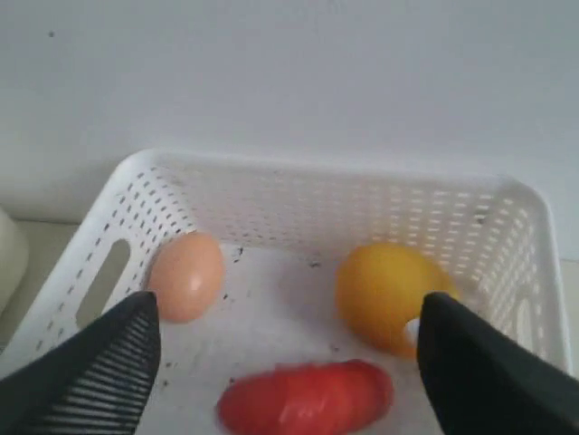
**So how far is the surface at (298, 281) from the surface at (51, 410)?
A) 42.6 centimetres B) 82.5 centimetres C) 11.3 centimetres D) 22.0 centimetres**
D)

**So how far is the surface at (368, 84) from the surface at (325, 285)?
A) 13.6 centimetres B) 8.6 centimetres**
A)

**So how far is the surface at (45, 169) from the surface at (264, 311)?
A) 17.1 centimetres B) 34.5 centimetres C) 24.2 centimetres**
A)

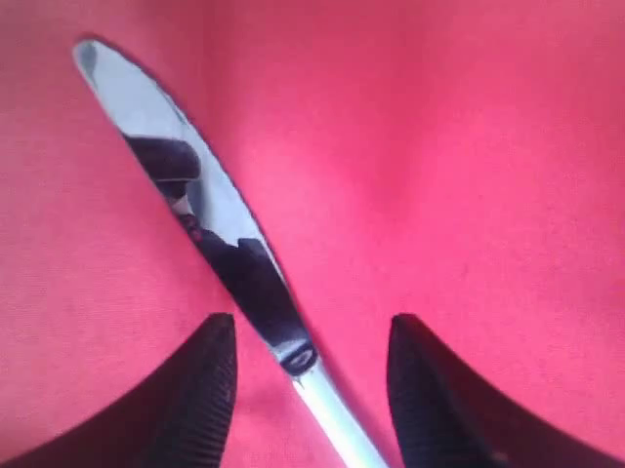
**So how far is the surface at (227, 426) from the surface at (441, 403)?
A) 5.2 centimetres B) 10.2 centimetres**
A)

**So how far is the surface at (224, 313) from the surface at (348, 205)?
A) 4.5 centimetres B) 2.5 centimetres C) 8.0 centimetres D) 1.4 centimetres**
A)

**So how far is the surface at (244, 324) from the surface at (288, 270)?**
1.9 centimetres

